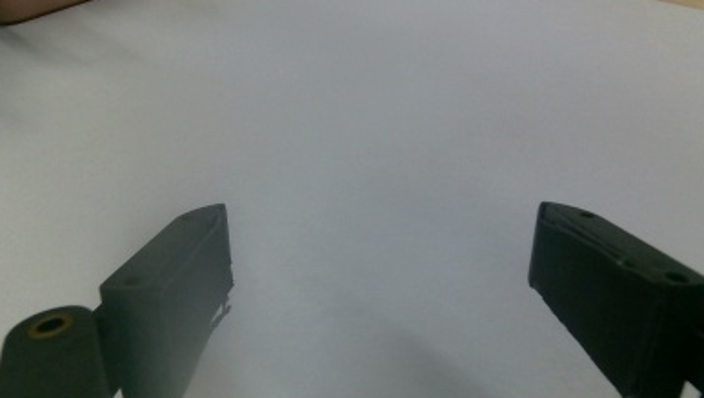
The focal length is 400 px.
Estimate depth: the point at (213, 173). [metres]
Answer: 0.211 m
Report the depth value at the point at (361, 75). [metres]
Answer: 0.267 m
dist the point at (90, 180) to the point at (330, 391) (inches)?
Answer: 6.8 in
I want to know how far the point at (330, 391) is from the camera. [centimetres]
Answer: 13.6 cm
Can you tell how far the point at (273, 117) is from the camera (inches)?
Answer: 9.5 in
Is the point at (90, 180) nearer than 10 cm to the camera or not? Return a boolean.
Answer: False
